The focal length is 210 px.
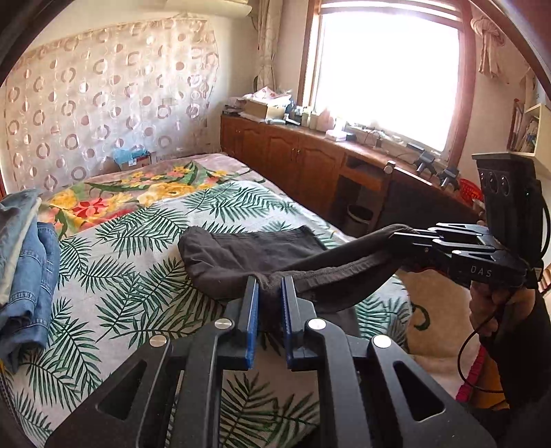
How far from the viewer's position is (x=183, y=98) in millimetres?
1638

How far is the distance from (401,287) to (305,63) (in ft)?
6.72

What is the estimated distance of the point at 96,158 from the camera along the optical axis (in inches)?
53.61

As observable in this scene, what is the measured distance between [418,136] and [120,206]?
79.35 inches

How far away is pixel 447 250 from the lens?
0.12 m

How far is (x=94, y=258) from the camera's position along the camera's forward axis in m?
0.28

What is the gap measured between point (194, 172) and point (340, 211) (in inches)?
43.77

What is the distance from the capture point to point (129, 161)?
1.48 meters

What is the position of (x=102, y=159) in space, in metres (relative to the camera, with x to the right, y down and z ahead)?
(-1.532, -0.662, 1.411)

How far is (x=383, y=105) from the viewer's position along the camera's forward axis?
52.33 inches

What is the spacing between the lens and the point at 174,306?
0.797 feet

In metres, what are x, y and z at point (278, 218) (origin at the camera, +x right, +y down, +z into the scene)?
(0.015, -0.028, 0.435)

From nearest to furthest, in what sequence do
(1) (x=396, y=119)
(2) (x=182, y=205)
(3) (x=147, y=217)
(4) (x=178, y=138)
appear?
(3) (x=147, y=217) → (2) (x=182, y=205) → (1) (x=396, y=119) → (4) (x=178, y=138)

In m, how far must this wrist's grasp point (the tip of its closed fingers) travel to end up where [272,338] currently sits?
0.13

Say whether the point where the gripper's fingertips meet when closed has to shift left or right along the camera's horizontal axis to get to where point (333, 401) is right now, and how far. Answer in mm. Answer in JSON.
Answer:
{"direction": "right", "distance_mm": 17}

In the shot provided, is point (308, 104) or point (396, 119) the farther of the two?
point (308, 104)

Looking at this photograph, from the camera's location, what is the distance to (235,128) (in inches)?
77.00

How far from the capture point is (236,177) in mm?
1193

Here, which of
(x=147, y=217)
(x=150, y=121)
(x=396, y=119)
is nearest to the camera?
(x=147, y=217)

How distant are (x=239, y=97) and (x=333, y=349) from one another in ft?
7.50

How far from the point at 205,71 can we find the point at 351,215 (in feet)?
6.44

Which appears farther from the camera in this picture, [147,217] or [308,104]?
[308,104]

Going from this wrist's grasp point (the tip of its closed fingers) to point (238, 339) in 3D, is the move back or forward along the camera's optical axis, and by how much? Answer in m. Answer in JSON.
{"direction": "back", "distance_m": 0.059}

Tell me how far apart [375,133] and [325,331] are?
1708 millimetres

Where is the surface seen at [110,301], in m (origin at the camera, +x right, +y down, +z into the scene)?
(-0.224, 0.096, 0.225)

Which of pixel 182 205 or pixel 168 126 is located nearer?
pixel 182 205

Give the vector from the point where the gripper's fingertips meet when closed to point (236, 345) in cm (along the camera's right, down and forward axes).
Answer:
(-1.2, 0.6, -6.1)
